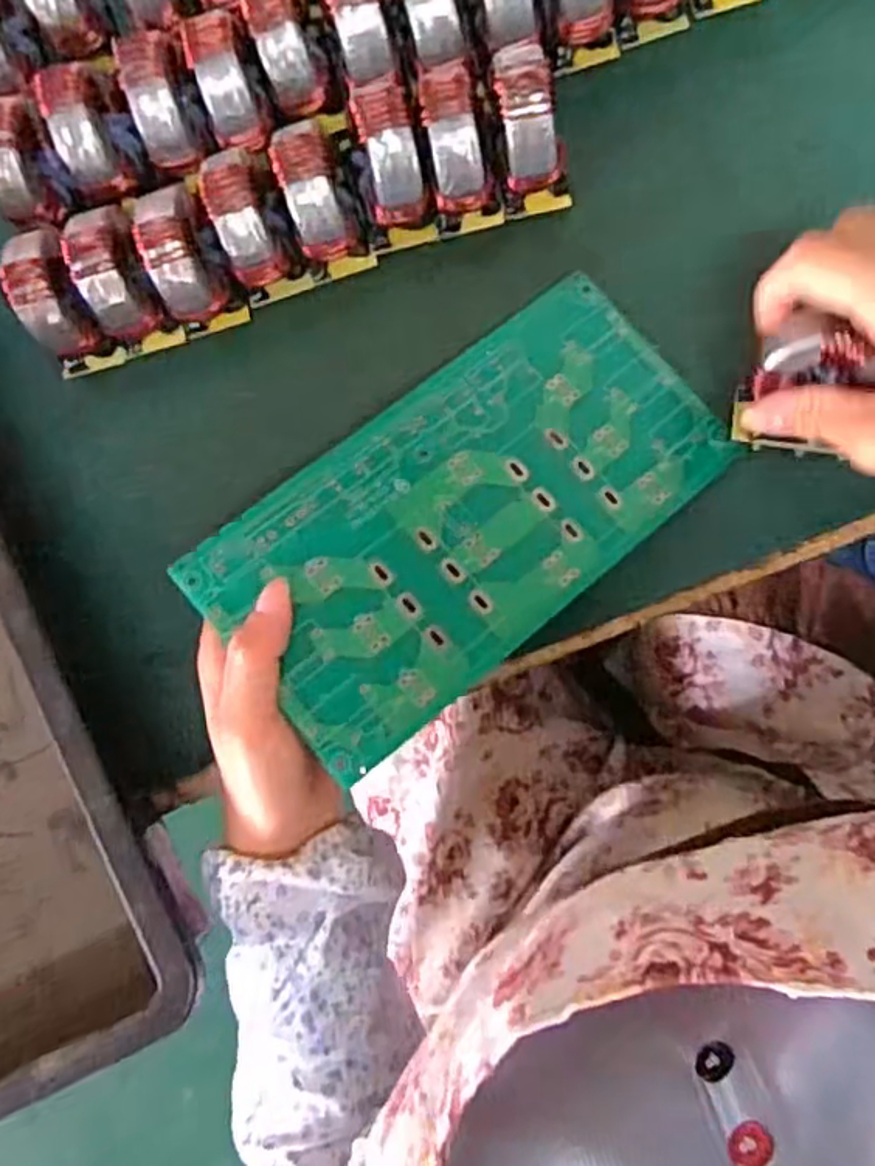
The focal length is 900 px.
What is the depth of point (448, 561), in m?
0.382
